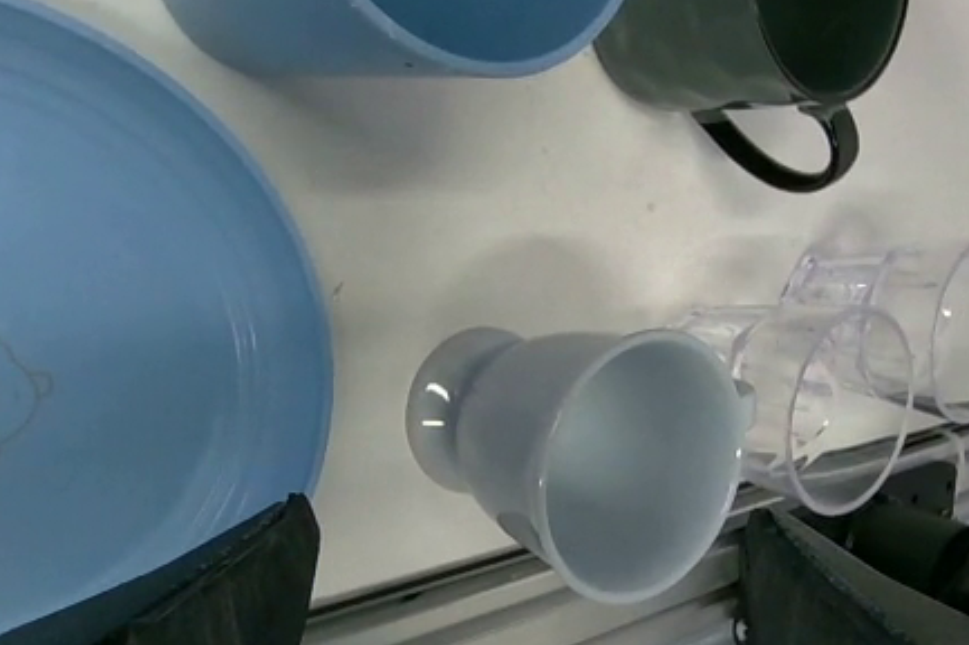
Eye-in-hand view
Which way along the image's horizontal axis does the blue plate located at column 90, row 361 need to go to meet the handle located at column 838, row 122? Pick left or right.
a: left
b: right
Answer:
b
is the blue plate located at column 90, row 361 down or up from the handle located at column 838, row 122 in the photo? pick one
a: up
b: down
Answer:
b
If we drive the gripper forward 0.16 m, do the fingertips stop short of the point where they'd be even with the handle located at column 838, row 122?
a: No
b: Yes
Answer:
b
